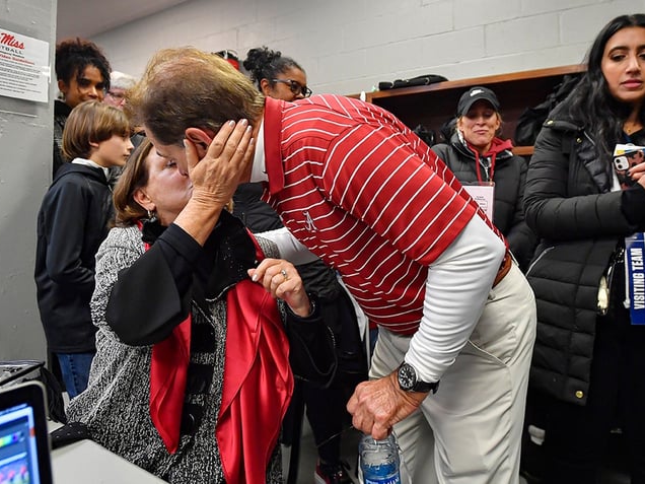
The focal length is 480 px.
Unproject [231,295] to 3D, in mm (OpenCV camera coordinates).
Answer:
(-208, 123, 1083)

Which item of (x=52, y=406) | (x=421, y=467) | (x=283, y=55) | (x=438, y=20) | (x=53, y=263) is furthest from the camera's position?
(x=283, y=55)

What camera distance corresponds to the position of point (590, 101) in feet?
4.72

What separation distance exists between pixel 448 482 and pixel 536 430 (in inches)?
41.9

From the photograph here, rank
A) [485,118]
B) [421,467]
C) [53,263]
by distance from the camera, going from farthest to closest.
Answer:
[485,118], [53,263], [421,467]

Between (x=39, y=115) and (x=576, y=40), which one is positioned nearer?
(x=39, y=115)

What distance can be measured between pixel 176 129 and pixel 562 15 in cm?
277

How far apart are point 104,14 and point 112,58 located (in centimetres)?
54

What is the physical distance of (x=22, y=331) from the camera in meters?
1.70

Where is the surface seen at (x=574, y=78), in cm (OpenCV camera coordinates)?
(96, -62, 186)

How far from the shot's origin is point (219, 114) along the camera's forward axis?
847 mm

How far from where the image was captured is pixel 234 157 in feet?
2.76

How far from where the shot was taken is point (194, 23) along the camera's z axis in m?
4.44

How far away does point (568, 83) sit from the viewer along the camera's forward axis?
1890mm

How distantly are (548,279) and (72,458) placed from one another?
1.26 m

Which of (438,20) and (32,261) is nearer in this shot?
(32,261)

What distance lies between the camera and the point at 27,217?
1681mm

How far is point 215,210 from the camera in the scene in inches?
36.3

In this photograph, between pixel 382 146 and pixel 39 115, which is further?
pixel 39 115

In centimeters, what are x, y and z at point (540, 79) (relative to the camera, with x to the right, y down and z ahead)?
(117, -87, 263)

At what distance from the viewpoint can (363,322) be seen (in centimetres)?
213

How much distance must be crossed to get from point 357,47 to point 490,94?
1471 millimetres

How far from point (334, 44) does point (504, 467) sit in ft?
10.7
